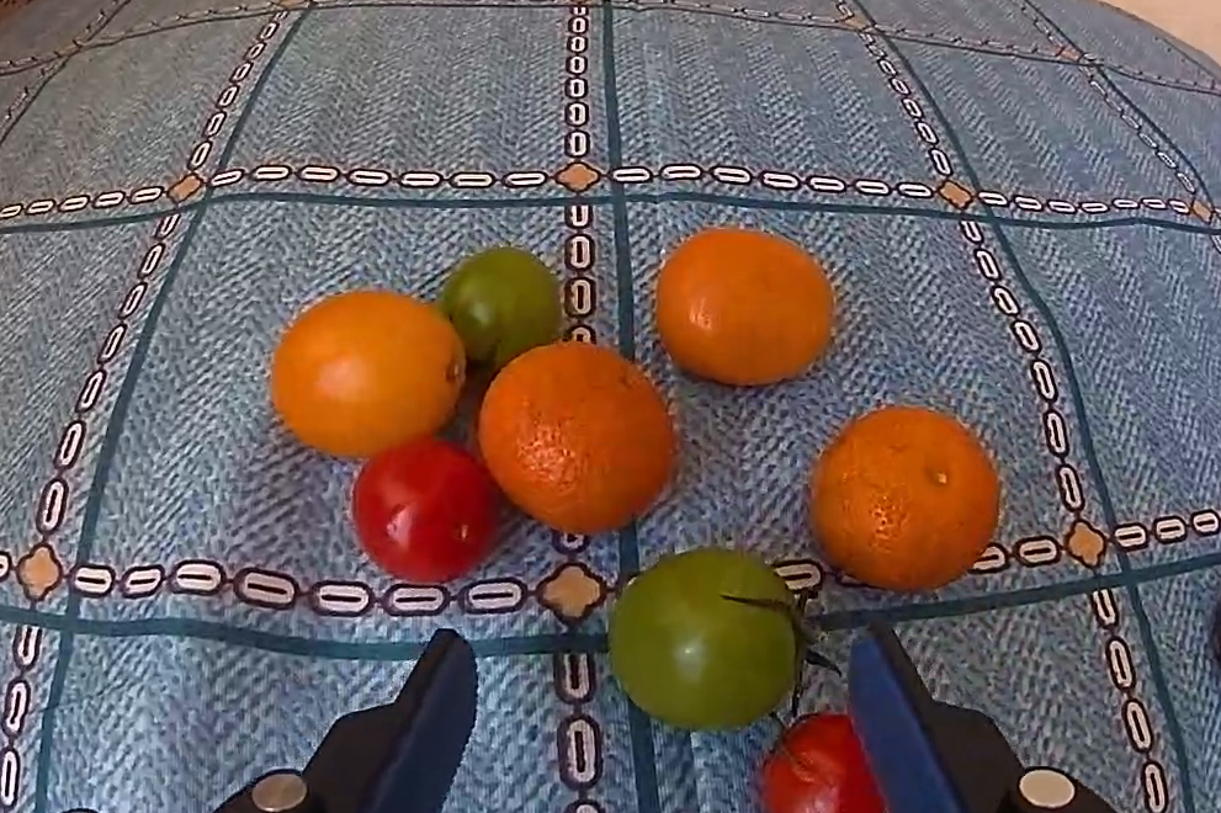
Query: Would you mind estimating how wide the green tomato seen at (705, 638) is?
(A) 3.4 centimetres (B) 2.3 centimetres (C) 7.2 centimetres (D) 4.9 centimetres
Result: A
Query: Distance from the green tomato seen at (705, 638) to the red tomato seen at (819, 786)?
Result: 3.3 centimetres.
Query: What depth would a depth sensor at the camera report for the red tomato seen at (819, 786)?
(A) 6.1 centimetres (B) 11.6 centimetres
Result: B
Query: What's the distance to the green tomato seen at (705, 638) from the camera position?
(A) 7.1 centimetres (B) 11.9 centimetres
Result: B
